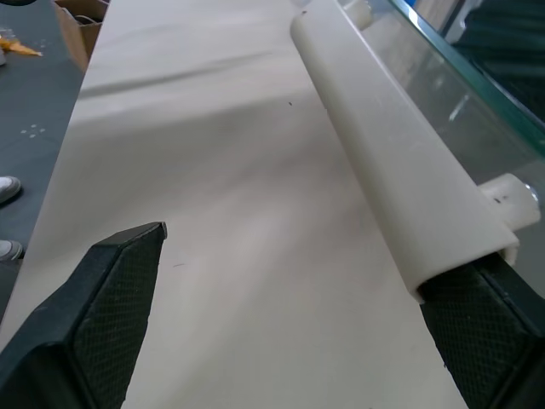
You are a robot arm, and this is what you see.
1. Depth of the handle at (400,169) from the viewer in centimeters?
8 centimetres.
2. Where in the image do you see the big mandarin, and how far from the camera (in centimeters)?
Not found.
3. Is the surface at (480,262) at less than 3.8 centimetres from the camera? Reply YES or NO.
NO.
